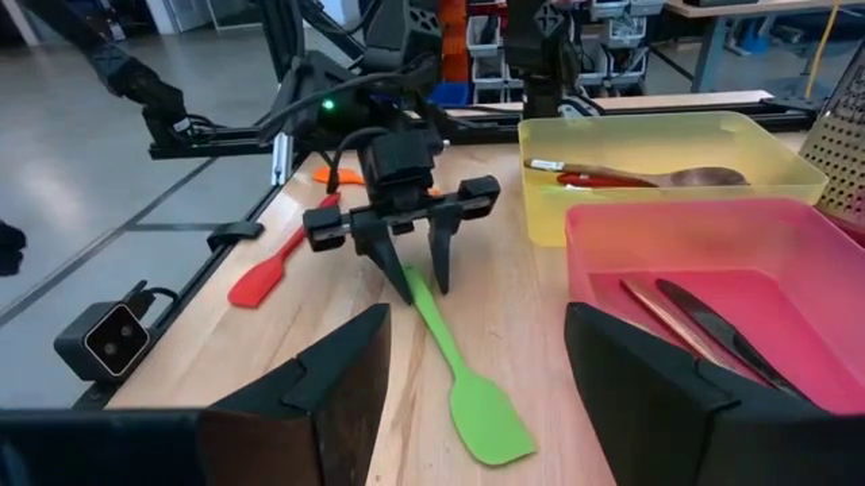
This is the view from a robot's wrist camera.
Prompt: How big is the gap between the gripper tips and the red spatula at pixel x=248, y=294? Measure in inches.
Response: About 13.8 in straight-line.

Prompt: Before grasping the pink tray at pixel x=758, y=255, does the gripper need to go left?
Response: No

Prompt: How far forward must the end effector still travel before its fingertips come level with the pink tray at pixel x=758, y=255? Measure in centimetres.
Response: Around 24.7 cm to go.

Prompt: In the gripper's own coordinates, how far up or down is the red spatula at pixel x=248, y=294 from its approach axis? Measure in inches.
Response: Move the gripper 5.1 in down.

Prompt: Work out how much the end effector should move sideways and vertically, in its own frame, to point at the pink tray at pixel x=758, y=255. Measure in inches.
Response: Move 10.4 in right and 3.2 in down.

